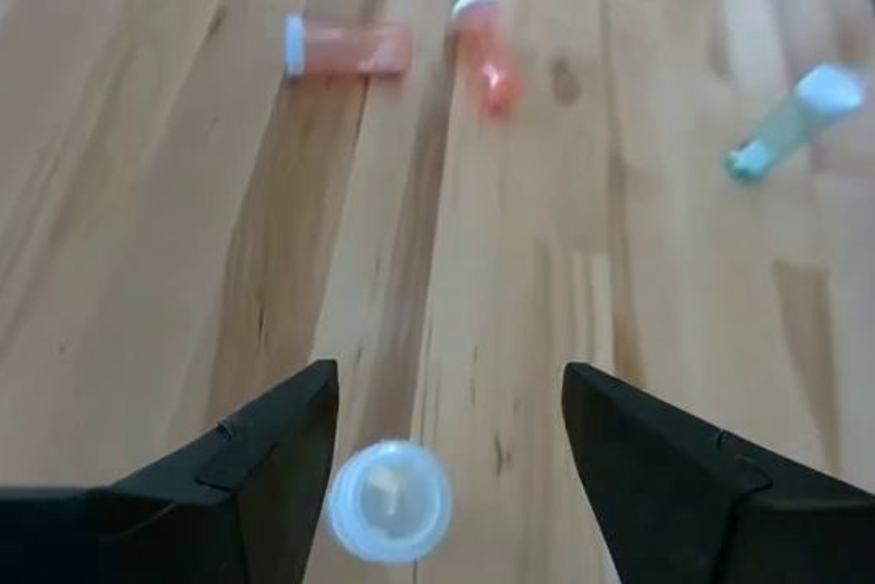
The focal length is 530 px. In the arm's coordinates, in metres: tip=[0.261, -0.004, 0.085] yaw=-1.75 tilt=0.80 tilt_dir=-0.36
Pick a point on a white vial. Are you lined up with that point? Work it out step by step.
White vial: at (825, 98)
Where the gripper would land if it went straight down: (396, 456)
Gap right in the image ≈ 0.194 m
Gap up in the image ≈ 0.157 m
Image right, in the arm's axes = (cos(yaw), sin(yaw)) = (cos(-1.75), sin(-1.75)) = (-0.178, -0.984)
Image up, in the arm's axes = (-sin(yaw), cos(yaw)) = (0.984, -0.178)
Move = gap right · image right + gap up · image up = 0.194 · (-0.178, -0.984) + 0.157 · (0.984, -0.178) = (0.120, -0.219) m
New position = tip + move = (0.261, -0.004) + (0.120, -0.219) = (0.381, -0.223) m
Distance to move = √(0.120² + (-0.219)²) = 0.250 m
Lined up (within 0.02 m)? 0.250 ≥ 0.02, so no
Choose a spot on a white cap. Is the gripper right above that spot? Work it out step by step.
White cap: at (292, 25)
Where the gripper would land if it went straight down: (396, 456)
Gap right in the image ≈ -0.055 m
Gap up in the image ≈ 0.195 m
Image right, in the arm's axes = (cos(yaw), sin(yaw)) = (cos(-1.75), sin(-1.75)) = (-0.178, -0.984)
Image up, in the arm's axes = (-sin(yaw), cos(yaw)) = (0.984, -0.178)
Move = gap right · image right + gap up · image up = -0.055 · (-0.178, -0.984) + 0.195 · (0.984, -0.178) = (0.202, 0.019) m
New position = tip + move = (0.261, -0.004) + (0.202, 0.019) = (0.463, 0.015) m
Distance to move = √(0.202² + 0.019²) = 0.203 m
Lined up (within 0.02 m)? 0.203 ≥ 0.02, so no
